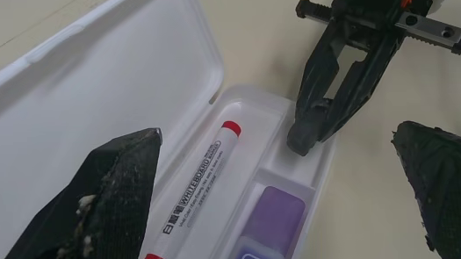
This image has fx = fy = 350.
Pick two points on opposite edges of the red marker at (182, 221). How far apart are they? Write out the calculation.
Actual span ≈ 1.3 cm
Opposite edges: (170, 215), (190, 226)
Apparent span = √((190 - 170)² + (226 - 215)²) = 23 px
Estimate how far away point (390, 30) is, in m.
0.192
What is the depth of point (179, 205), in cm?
19.6
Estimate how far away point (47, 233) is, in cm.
5.8
